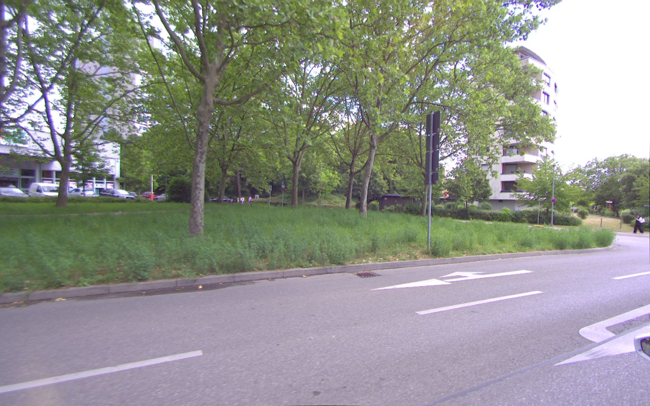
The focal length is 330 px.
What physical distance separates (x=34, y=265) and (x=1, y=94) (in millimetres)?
10360

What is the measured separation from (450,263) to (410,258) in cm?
107

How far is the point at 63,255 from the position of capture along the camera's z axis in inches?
232

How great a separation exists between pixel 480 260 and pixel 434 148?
329 centimetres

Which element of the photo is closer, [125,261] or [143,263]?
[143,263]

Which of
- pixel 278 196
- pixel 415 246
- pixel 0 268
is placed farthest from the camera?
pixel 278 196

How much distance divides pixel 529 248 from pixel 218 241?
9.96m

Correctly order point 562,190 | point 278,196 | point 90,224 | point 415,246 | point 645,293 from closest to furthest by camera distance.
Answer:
point 645,293, point 415,246, point 90,224, point 562,190, point 278,196

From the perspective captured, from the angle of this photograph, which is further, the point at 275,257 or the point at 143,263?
the point at 275,257

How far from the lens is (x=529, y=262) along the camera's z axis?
358 inches

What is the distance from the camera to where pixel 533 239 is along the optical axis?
12298 millimetres

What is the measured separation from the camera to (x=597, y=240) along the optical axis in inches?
548

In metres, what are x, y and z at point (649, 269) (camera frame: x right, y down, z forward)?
(8.19, 1.57, 8.48)

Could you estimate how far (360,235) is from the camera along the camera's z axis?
10.2 metres

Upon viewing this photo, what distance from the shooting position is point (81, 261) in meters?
5.62

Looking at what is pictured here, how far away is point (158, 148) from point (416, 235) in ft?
82.5

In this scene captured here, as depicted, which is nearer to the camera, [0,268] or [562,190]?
[0,268]

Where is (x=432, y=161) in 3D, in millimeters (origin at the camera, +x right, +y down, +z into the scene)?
(3057, -1222, 9744)

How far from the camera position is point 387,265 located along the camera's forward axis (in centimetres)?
810

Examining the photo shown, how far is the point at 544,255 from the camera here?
10.5m

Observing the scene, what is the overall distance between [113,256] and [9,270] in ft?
4.52

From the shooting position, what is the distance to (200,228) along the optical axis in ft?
28.9

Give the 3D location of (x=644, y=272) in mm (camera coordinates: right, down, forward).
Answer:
(7767, 1577, 8175)
